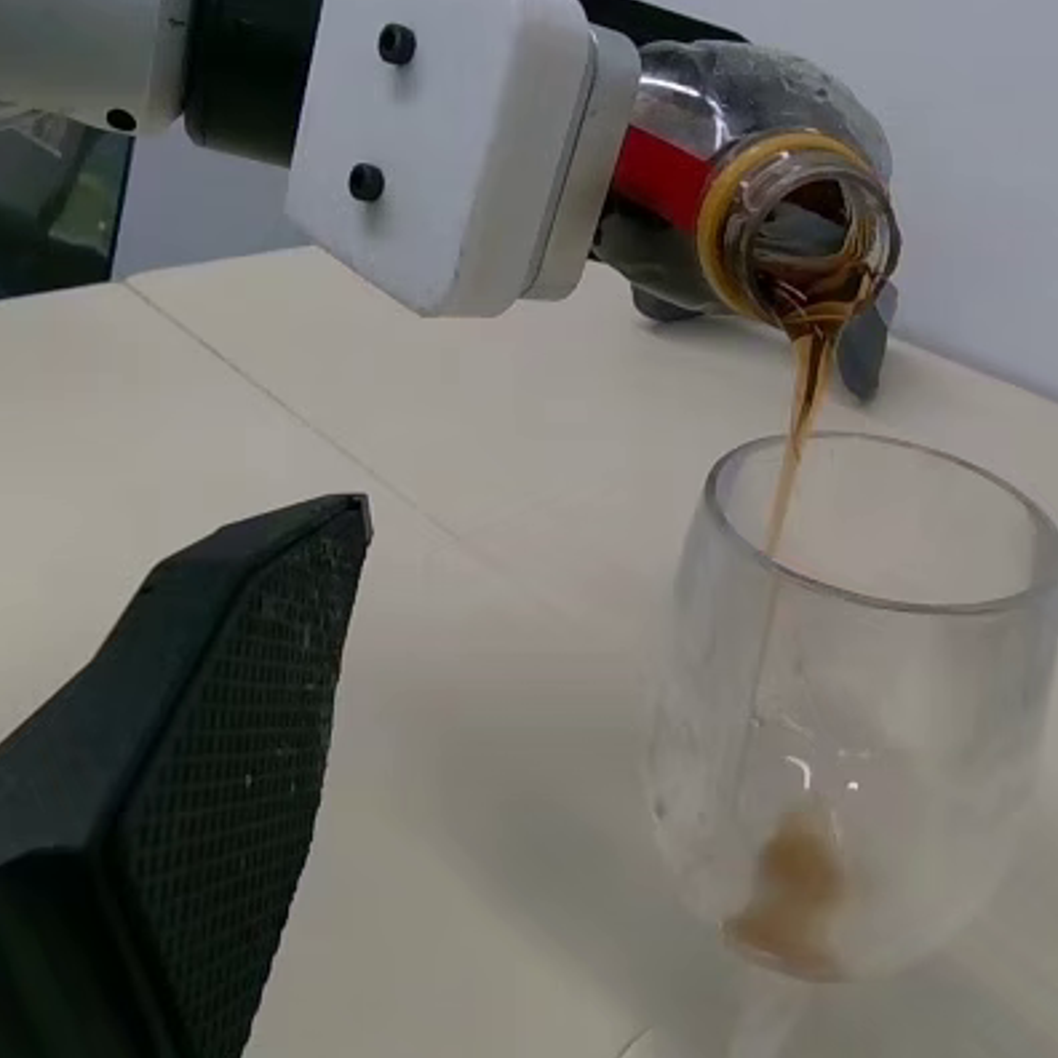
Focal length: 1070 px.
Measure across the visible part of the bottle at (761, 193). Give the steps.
Real size: about 4.3 cm
Edge pixels: (732, 311), (795, 57)
Size in pixels = sqrt((795 - 732)^2 + (311 - 57)^2) = 262 px
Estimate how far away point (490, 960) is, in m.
0.281
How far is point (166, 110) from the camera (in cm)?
18.7
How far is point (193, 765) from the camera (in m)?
0.065
